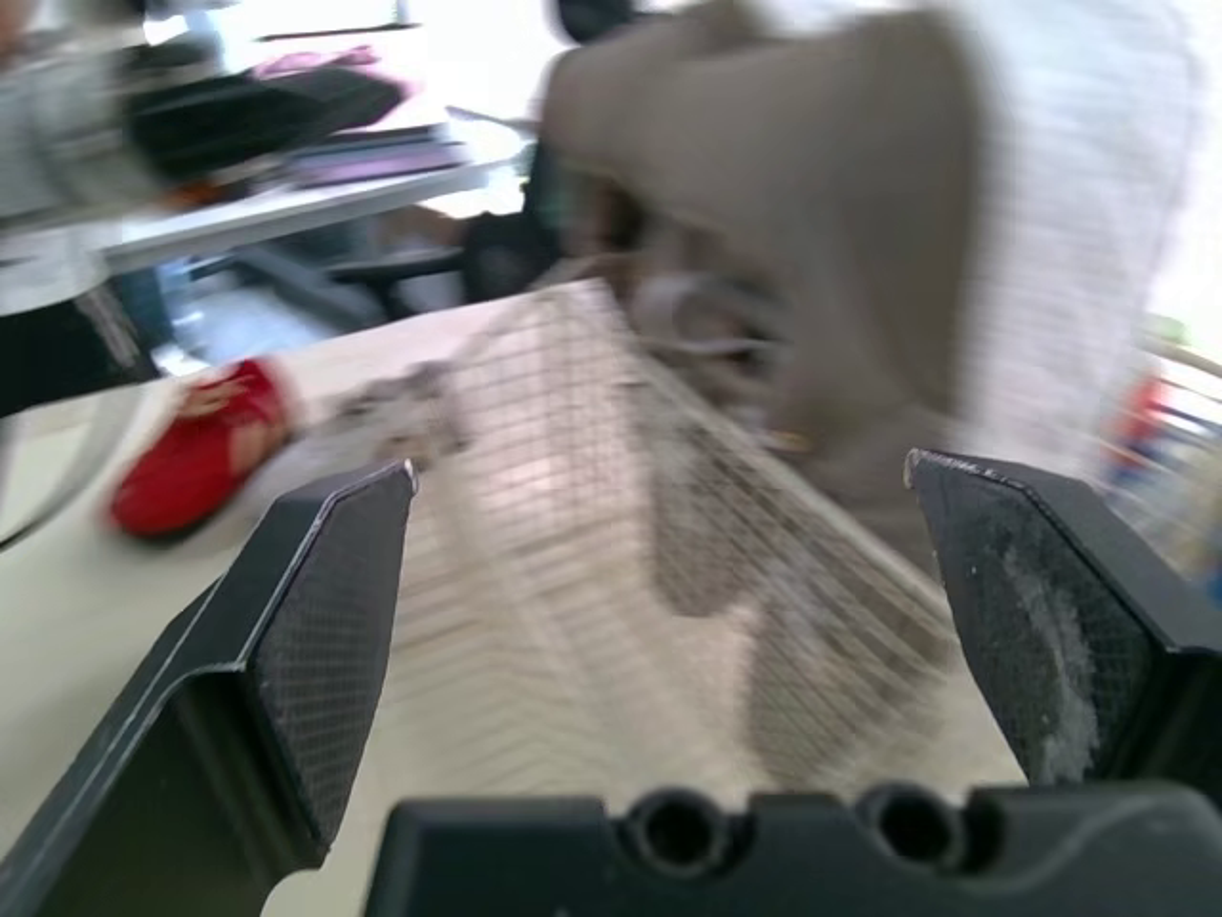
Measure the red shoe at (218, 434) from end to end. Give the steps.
True span ~ 14.4 cm
Opposite edges: (125, 532), (272, 379)
Span in pixels = sqrt((272 - 125)**2 + (532 - 379)**2) = 212 px
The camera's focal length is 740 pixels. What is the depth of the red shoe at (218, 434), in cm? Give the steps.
Distance = focal length * true span / span in pixels = 740 * 14.4 / 212 = 50.3 cm
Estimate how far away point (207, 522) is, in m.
0.503
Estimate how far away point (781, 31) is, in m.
0.205
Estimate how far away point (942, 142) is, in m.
0.144
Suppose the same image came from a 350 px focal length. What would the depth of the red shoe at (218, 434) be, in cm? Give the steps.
Distance = focal length * true span / span in pixels = 350 * 14.4 / 212 = 23.8 cm
